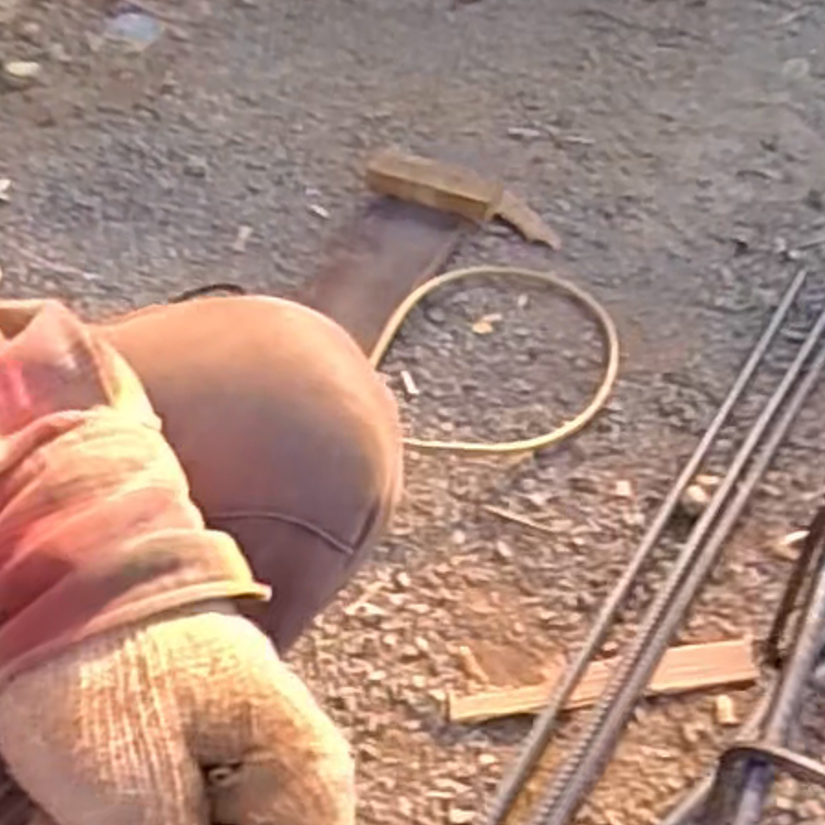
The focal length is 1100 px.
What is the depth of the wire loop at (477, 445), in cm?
102.1
